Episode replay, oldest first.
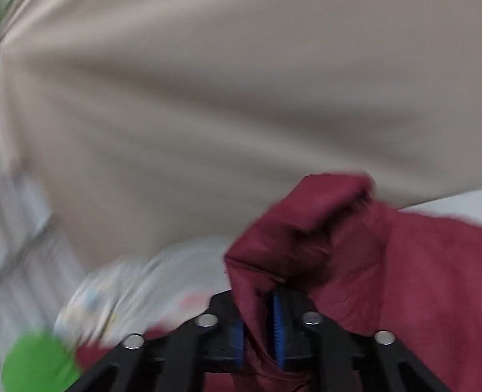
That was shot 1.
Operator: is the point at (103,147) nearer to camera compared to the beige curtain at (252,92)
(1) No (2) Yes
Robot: 1
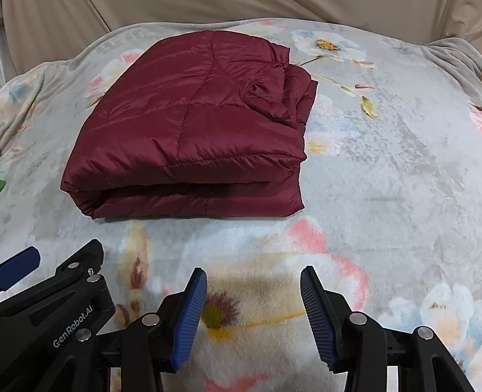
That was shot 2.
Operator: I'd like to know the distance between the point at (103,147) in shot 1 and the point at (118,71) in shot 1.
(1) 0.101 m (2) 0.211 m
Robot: 2
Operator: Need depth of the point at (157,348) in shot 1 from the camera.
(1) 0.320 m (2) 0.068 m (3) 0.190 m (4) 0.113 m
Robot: 2
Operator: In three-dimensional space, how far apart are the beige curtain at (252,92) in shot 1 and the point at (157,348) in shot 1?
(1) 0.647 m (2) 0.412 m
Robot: 2
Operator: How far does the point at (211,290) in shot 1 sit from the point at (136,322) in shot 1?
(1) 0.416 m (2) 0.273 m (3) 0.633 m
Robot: 2
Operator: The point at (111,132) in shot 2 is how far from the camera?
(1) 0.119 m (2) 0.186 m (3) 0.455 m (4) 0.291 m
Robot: 2
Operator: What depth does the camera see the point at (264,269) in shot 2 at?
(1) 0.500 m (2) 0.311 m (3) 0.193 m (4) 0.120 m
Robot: 3
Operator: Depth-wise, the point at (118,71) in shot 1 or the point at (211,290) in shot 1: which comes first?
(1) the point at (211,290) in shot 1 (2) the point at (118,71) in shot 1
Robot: 2
